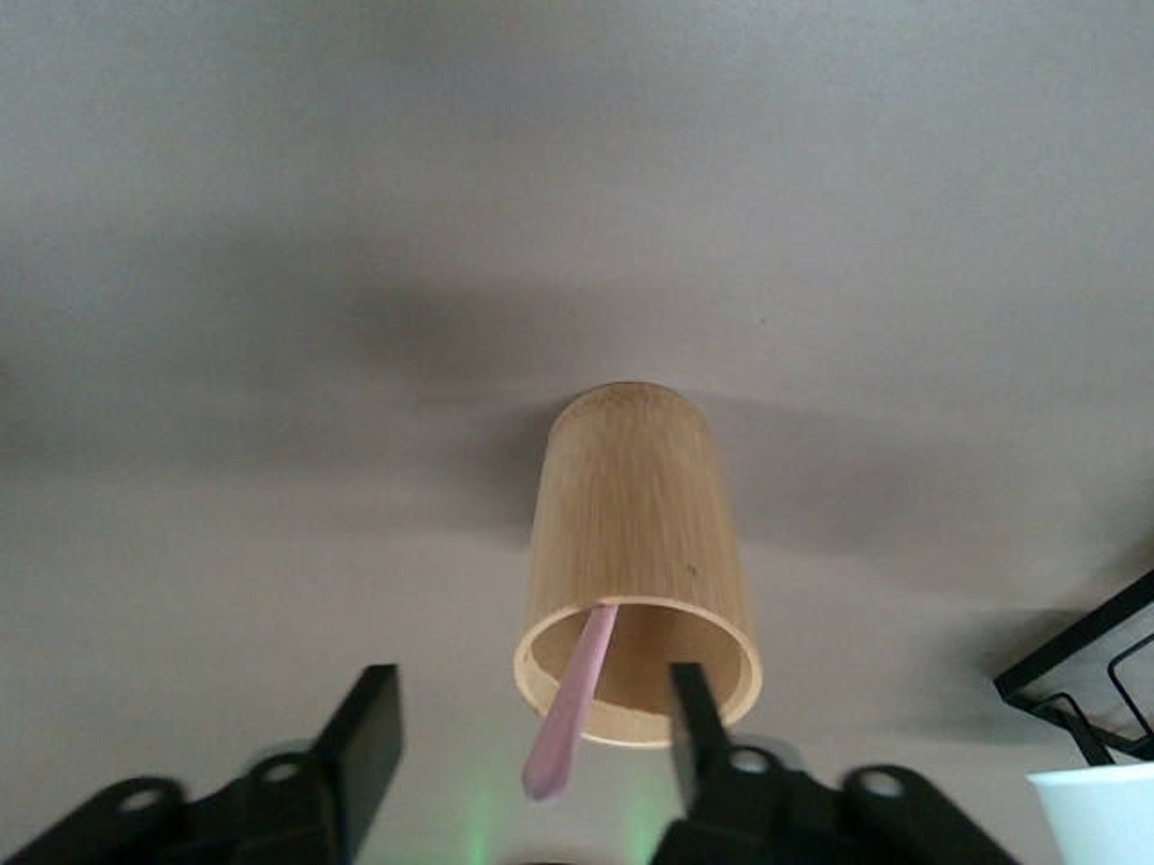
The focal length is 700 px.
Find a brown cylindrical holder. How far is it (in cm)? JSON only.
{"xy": [635, 521], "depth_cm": 23.1}
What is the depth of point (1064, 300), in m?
0.27
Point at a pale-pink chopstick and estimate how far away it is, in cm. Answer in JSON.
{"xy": [550, 757], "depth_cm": 14.1}
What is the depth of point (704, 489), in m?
0.26
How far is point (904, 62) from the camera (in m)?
0.23
